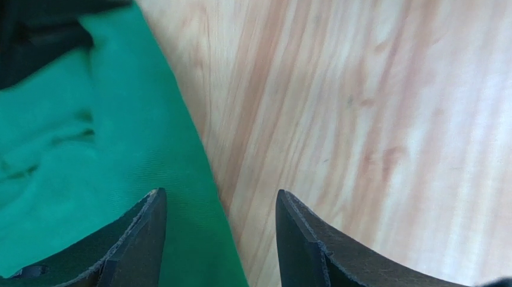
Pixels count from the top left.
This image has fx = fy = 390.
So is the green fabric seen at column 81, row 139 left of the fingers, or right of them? Left.
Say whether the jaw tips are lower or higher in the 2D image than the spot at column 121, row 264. Higher.
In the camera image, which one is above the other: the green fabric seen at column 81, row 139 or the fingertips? The green fabric seen at column 81, row 139.
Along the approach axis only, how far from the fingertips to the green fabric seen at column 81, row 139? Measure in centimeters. 6 centimeters.
